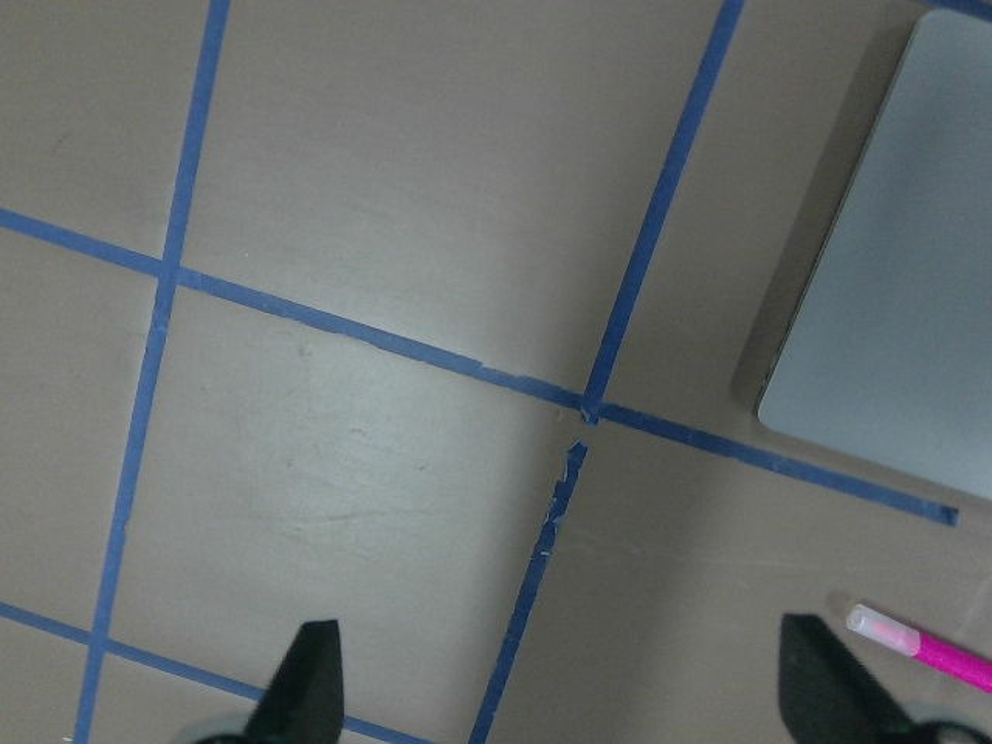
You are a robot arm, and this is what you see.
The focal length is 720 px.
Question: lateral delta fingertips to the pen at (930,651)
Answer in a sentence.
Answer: The left/right gap between the gripper fingers and the pen at (930,651) measures 22.2 centimeters to the right.

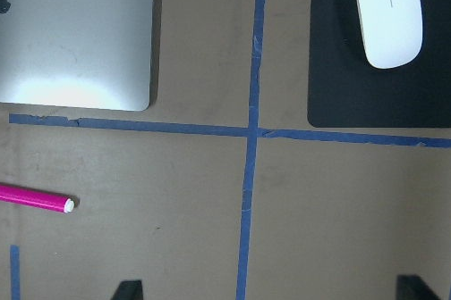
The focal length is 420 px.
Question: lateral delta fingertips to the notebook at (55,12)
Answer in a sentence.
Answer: The left/right gap between the gripper fingers and the notebook at (55,12) measures 18.8 centimeters to the left.

